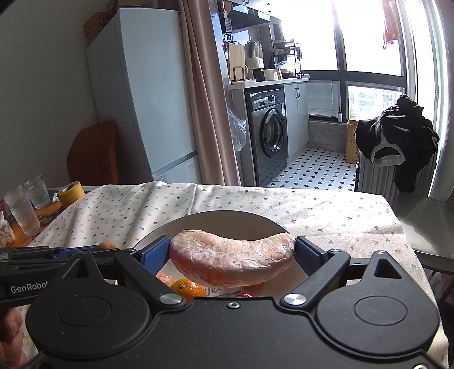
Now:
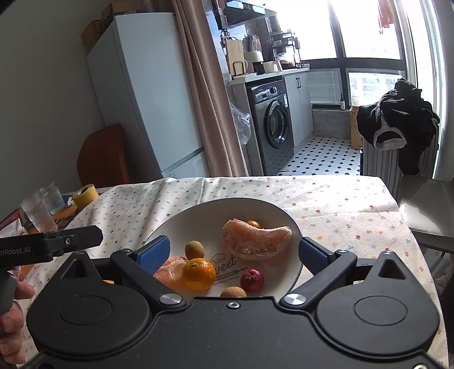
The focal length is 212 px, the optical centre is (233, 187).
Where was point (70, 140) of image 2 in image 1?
[62, 133]
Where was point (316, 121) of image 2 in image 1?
[312, 133]
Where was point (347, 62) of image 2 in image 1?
[347, 75]
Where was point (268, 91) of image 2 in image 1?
[266, 99]
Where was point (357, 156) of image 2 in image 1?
[351, 170]
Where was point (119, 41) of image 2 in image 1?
[120, 34]
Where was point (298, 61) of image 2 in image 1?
[298, 71]
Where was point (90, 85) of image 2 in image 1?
[87, 78]
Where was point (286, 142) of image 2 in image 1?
[280, 152]
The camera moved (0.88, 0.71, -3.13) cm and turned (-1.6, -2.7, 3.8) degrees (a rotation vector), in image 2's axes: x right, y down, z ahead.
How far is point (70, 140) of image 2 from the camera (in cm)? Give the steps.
Same point in image 1: (62, 133)
Lens distortion: too large to triangulate
Depth ~ 101.8 cm
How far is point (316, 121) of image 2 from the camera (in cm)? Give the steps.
Same point in image 1: (312, 133)
Lens distortion: too large to triangulate
Depth ~ 244.2 cm
